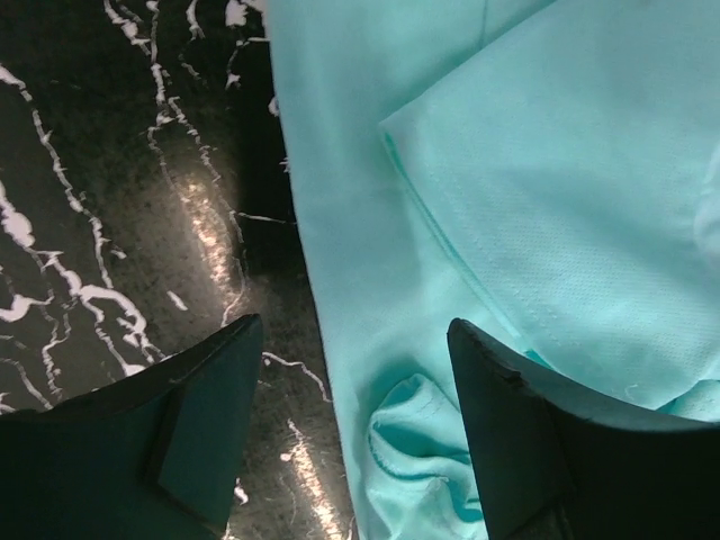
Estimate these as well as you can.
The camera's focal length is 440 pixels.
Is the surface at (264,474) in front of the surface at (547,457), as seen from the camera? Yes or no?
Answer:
No.
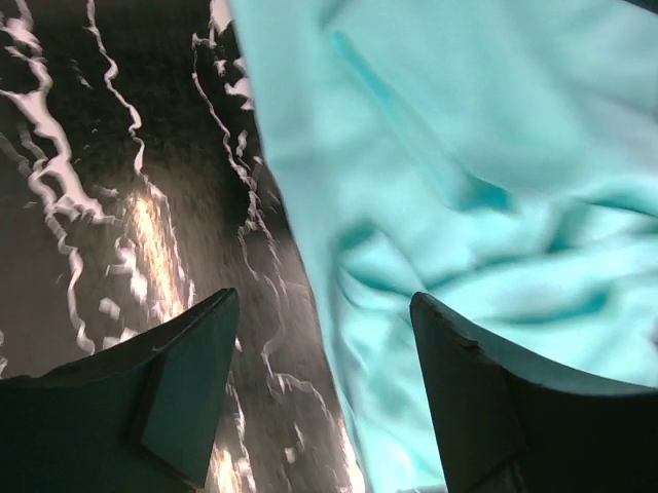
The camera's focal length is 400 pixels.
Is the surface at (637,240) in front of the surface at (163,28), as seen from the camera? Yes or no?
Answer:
No.
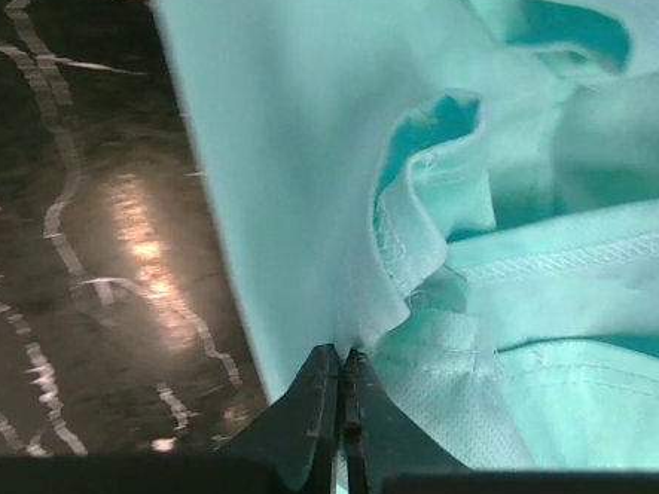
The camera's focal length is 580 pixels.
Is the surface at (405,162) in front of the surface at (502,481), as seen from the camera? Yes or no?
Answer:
No.
